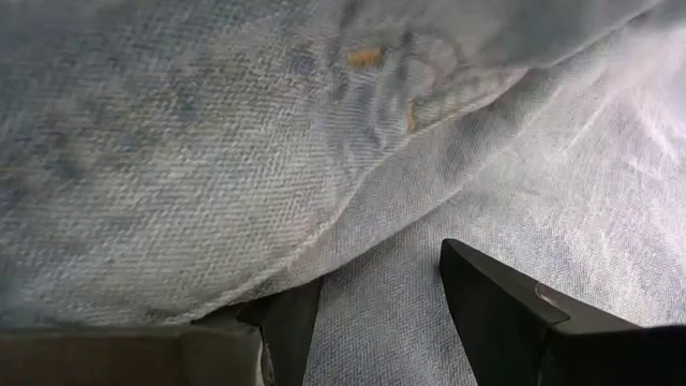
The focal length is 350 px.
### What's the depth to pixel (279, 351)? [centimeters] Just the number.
6.7

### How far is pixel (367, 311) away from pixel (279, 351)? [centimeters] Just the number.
3.8

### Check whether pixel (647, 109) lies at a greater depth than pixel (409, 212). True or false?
true

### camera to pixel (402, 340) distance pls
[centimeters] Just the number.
9.8

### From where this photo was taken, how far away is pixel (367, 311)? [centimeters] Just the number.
9.9

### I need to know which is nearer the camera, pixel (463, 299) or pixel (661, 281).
pixel (463, 299)

